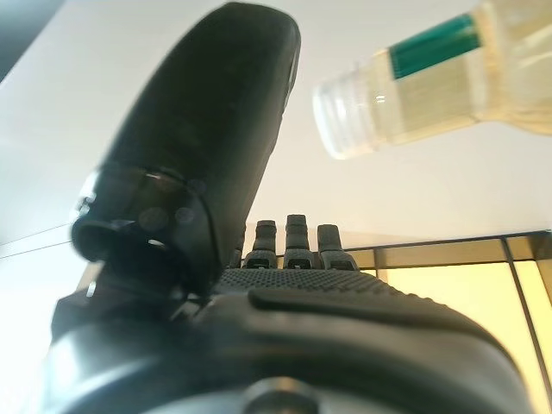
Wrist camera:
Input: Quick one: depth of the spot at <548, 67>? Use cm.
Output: 8.6 centimetres
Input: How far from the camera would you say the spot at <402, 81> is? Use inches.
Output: 4.4 inches
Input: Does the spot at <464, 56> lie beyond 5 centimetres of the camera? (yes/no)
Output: yes
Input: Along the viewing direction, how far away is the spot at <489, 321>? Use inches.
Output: 18.7 inches
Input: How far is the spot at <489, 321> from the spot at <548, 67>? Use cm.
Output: 57.3 centimetres
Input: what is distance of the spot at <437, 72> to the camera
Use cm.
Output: 10.5 centimetres
